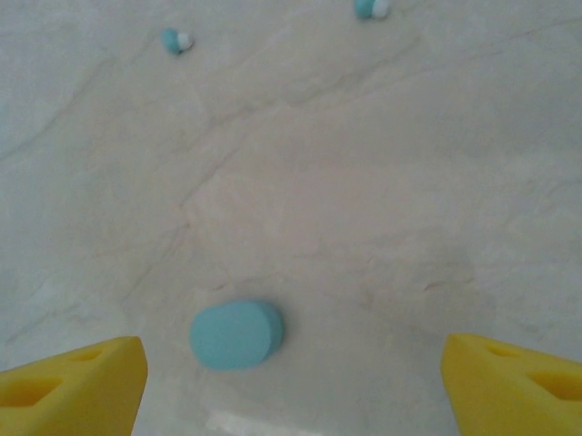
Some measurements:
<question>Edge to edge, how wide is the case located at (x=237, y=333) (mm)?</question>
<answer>It's about 40 millimetres across.</answer>
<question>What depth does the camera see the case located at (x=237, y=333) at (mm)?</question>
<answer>Close to 216 millimetres.</answer>
